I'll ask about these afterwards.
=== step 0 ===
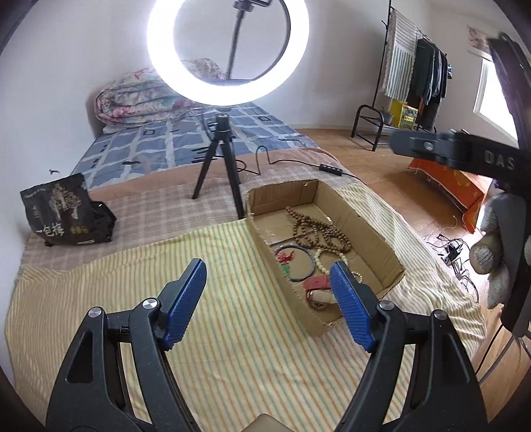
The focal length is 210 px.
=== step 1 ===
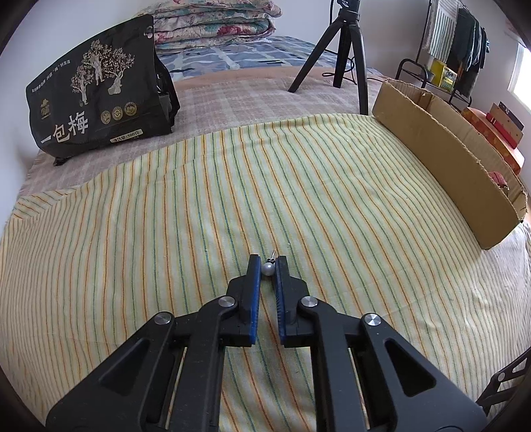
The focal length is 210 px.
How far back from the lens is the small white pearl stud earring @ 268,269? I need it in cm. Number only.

12.0

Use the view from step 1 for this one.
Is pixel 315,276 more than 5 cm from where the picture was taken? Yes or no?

Yes.

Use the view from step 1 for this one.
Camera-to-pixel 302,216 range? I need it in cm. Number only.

14.9

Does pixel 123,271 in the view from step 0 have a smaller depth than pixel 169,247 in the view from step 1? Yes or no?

No.

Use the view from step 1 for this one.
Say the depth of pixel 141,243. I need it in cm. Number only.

12.8

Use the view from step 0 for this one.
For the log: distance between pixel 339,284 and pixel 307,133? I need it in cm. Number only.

190.9

